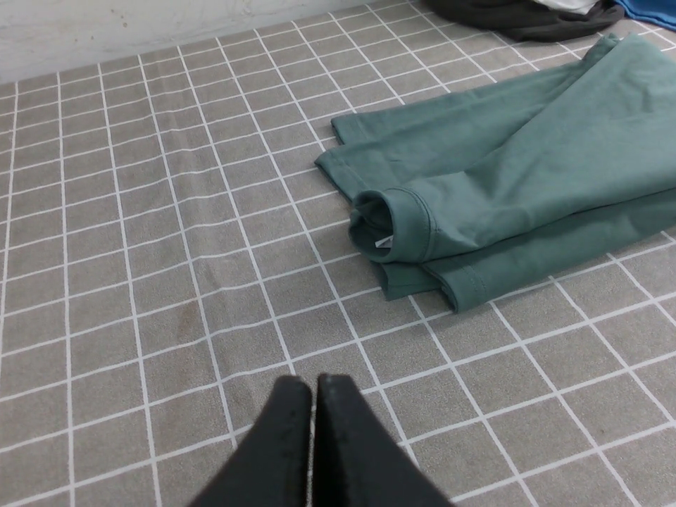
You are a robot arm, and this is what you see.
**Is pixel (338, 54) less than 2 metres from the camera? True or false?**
true

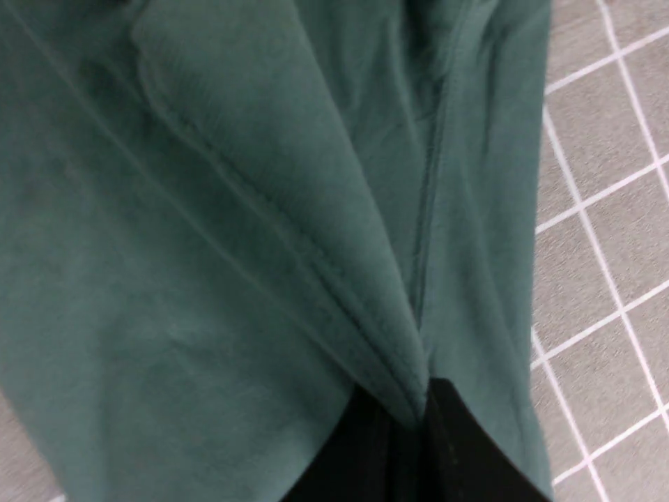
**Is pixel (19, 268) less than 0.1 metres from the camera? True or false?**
false

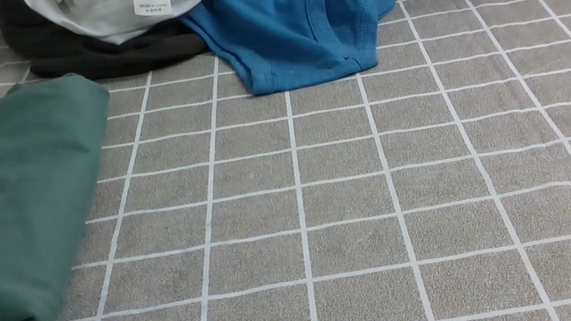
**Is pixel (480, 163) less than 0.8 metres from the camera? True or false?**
true

